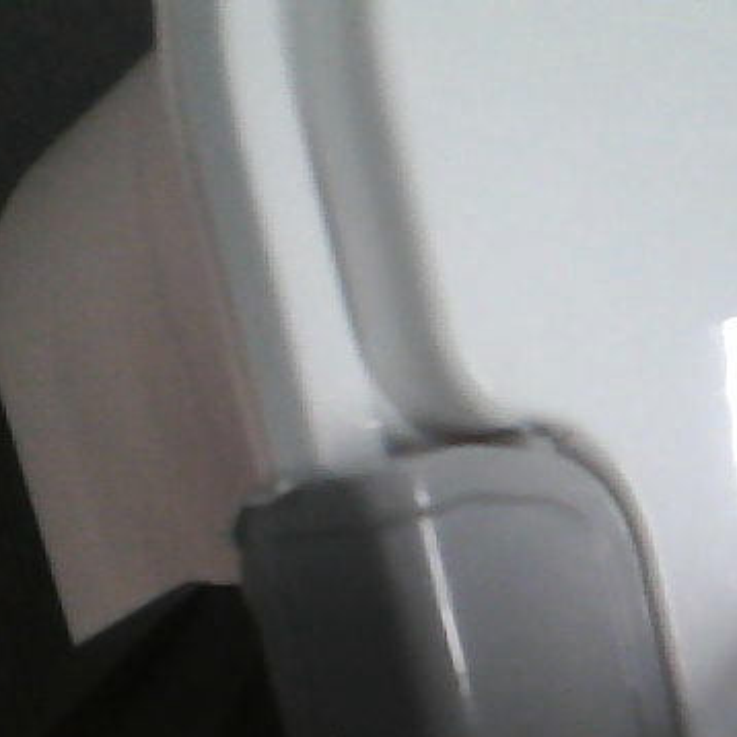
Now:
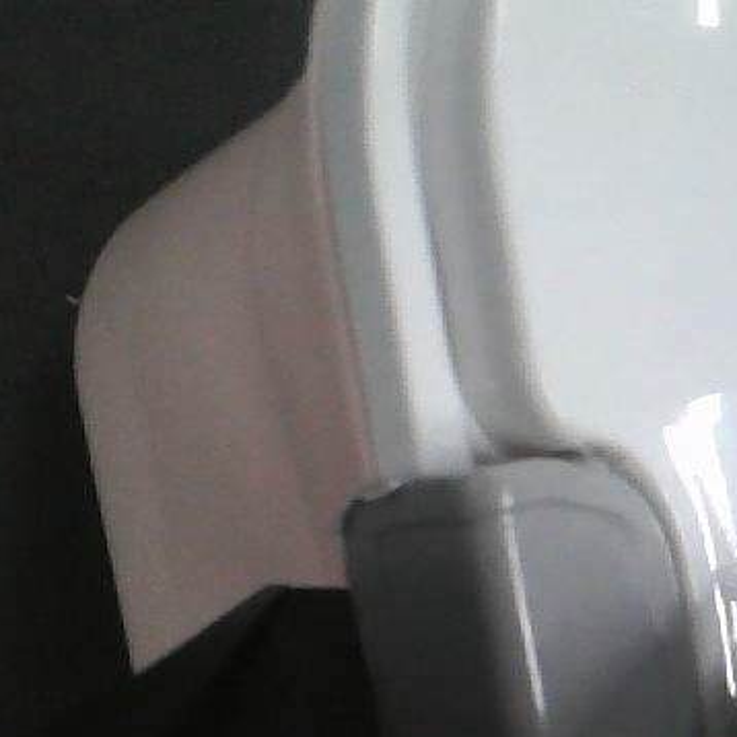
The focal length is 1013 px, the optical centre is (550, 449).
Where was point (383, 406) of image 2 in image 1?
[274, 392]
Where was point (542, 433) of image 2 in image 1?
[468, 414]
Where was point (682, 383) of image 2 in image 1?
[640, 341]
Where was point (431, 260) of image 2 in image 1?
[321, 211]
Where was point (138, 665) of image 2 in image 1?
hidden
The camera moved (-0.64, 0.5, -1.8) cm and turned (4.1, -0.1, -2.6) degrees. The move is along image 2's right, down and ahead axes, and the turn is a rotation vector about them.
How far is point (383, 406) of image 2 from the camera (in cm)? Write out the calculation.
Same point in image 1: (274, 392)
Lens distortion: small
With the camera's turn undone = (274, 392) rotated by (-4.1, 0.1, 2.6) degrees = (278, 452)
Disparity in x = 278 - 383 = -105 px
Pixels from centre = 278 - 550 = -272 px
Depth = (focal length * move right - pixels from centre * move ahead) / disparity = (1013 * (-0.64) - (-272) * (-1.8)) / (-105) = (-648.32 - 489.6) / (-105) = -1137.92 / (-105) = 10.8 cm
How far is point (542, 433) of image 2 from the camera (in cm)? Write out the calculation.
Same point in image 1: (468, 414)
Lens distortion: small
With the camera's turn undone = (468, 414) rotated by (-4.1, 0.1, 2.6) degrees = (470, 483)
Disparity in x = 470 - 542 = -72 px
Pixels from centre = 470 - 550 = -80 px
Depth = (focal length * move right - pixels from centre * move ahead) / disparity = (1013 * (-0.64) - (-80) * (-1.8)) / (-72) = (-648.32 - 144) / (-72) = -792.32 / (-72) = 11.0 cm
